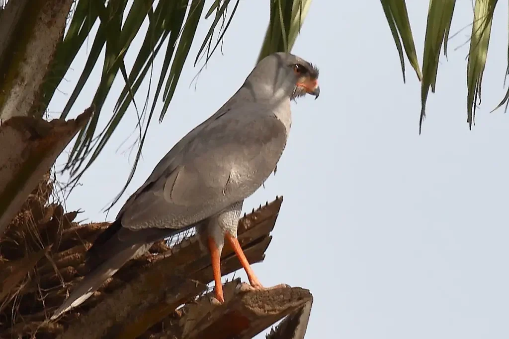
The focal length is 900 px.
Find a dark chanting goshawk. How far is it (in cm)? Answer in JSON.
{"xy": [206, 176], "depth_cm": 106.1}
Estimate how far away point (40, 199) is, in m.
1.065
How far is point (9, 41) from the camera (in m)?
0.868
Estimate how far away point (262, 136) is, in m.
1.121
